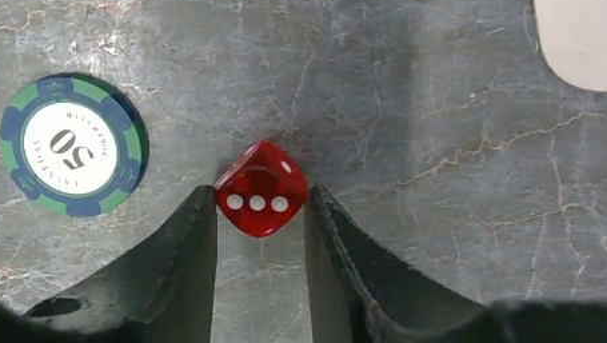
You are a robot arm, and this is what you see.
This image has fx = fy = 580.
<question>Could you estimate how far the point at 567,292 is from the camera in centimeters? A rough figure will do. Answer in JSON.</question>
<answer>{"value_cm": 16}</answer>
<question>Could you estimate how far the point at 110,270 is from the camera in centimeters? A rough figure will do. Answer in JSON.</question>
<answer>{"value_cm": 9}</answer>
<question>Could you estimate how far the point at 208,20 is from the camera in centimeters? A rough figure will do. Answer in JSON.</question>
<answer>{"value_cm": 14}</answer>
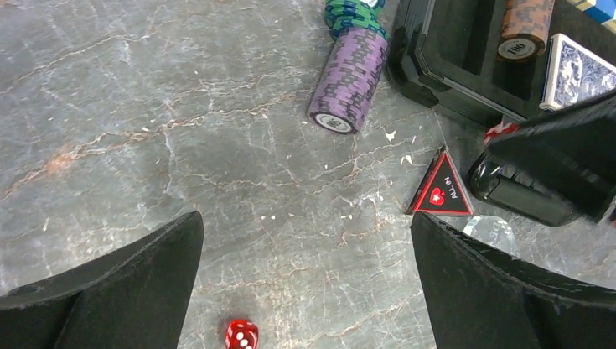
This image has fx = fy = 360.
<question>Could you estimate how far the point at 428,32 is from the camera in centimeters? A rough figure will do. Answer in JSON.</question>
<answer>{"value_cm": 25}</answer>
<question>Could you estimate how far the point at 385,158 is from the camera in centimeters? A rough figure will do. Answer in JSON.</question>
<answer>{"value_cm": 29}</answer>
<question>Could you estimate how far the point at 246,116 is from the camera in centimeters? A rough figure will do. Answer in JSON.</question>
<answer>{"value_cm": 26}</answer>
